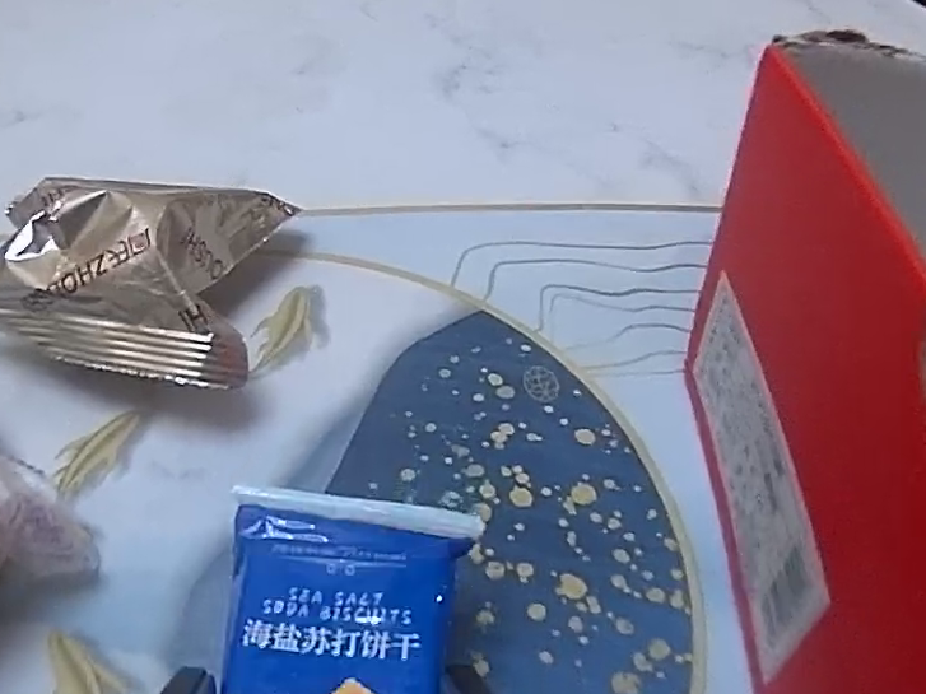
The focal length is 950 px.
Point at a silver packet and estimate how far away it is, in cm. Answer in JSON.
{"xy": [122, 287], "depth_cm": 24.3}
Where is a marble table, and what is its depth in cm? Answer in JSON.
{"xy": [224, 57], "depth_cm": 40.3}
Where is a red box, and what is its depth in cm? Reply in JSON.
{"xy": [899, 567], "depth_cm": 14.0}
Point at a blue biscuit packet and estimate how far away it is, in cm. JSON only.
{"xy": [326, 681], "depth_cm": 14.5}
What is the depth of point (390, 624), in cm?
15.1
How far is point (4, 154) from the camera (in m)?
0.361
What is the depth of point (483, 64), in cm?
39.0
